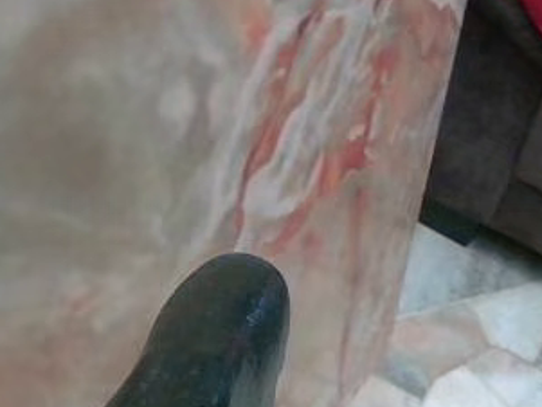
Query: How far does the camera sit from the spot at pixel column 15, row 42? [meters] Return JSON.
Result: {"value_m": 0.244}
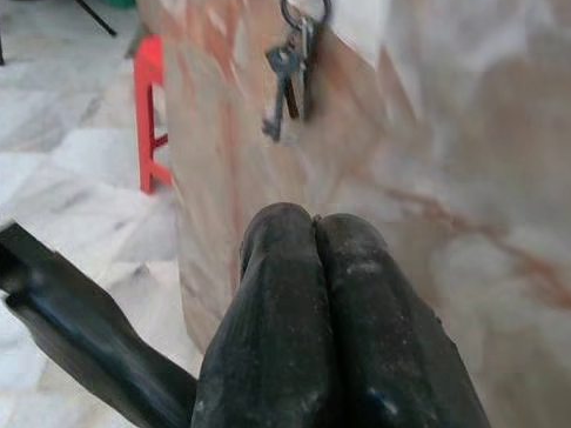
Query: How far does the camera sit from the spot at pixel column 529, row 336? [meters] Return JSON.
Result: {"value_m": 0.218}
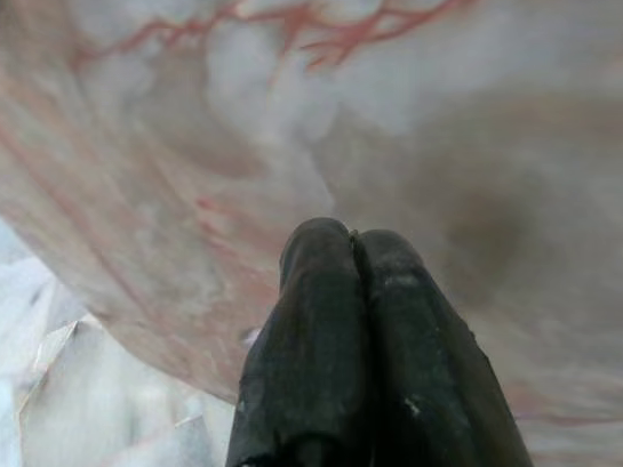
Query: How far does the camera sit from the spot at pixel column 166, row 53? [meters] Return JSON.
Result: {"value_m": 0.170}
